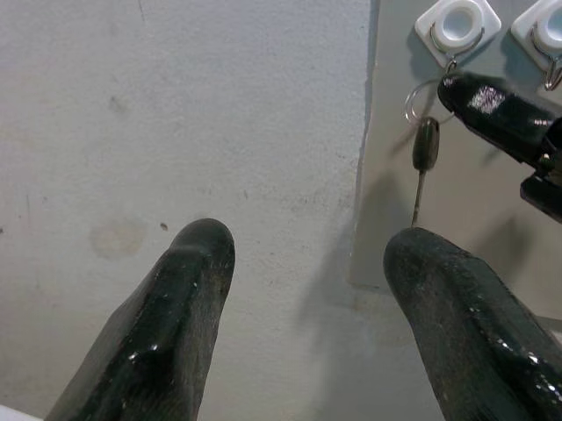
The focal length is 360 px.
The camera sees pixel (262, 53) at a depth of 282mm.
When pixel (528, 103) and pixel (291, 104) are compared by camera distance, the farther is pixel (291, 104).
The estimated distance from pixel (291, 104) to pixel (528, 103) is 173mm.
